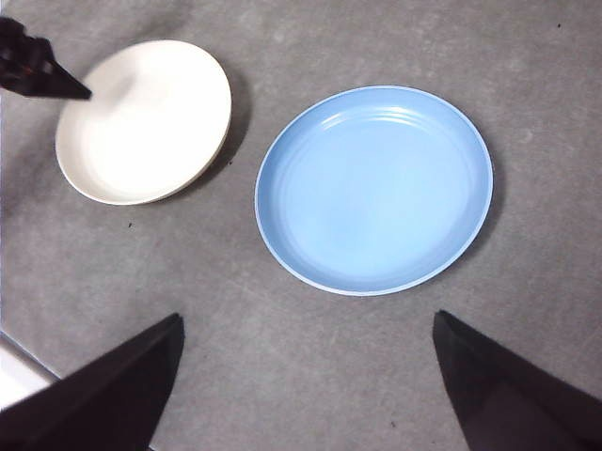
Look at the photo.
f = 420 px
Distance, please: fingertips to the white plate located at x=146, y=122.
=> 43.6 centimetres
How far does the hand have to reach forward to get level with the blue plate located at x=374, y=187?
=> 26.1 centimetres
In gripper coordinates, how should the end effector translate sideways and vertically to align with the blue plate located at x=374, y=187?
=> right: 5.9 centimetres and down: 3.4 centimetres
